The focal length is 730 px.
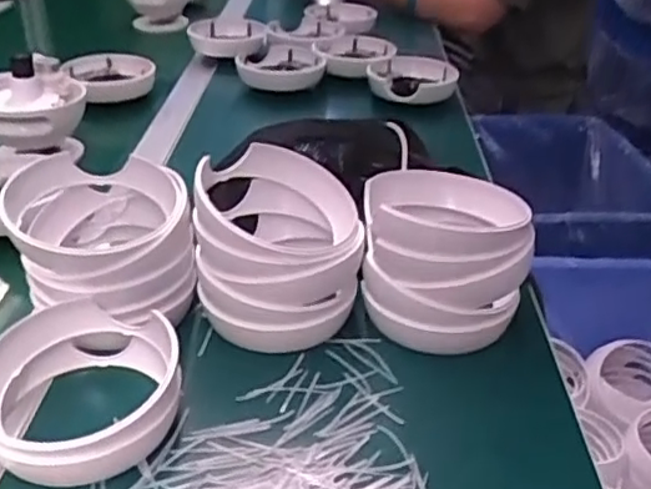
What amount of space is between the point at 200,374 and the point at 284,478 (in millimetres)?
109

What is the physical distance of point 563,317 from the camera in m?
0.950

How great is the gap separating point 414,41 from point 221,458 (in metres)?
1.090

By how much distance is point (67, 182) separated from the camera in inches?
21.98

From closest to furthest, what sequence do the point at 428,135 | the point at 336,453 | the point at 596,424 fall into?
1. the point at 336,453
2. the point at 596,424
3. the point at 428,135

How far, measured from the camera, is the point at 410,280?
497mm

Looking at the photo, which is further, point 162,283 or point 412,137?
point 412,137

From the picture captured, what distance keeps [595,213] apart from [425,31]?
53.5 centimetres

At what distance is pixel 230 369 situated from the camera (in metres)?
0.510

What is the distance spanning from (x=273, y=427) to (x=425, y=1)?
1.086m

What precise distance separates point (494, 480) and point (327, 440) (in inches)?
3.99

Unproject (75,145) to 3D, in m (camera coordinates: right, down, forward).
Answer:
(-0.273, -0.108, 0.805)

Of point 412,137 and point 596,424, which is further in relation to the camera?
point 596,424

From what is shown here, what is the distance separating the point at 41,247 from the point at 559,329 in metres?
0.696

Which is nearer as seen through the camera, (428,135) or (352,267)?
(352,267)

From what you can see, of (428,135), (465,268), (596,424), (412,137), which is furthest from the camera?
(428,135)

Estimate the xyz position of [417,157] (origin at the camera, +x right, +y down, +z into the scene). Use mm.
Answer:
(93, -88, 743)

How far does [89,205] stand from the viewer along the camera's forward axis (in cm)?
58.2

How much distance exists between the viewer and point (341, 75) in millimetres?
1058

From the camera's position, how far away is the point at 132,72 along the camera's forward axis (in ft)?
3.223

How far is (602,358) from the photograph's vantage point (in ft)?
3.177

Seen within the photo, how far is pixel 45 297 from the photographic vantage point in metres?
0.502

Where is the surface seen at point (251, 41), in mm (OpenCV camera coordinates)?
(-111, -303, 1093)
